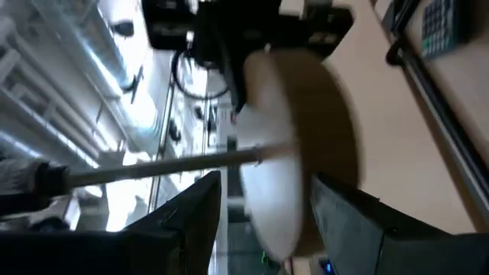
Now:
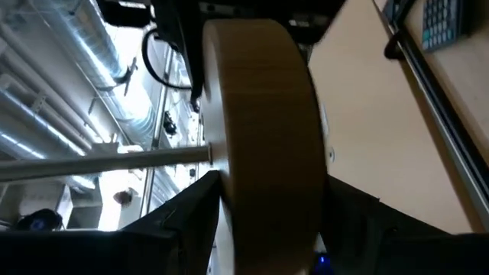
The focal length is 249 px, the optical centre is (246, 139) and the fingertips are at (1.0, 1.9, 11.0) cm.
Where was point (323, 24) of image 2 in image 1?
[334, 41]
